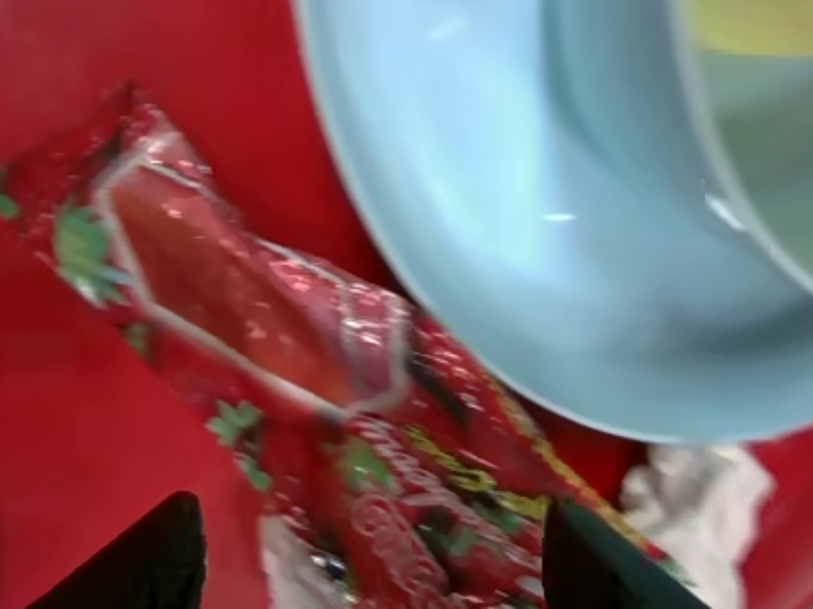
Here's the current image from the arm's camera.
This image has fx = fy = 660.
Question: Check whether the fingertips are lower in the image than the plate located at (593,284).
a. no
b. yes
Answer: b. yes

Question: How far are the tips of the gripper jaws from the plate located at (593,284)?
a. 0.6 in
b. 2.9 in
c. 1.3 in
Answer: b. 2.9 in

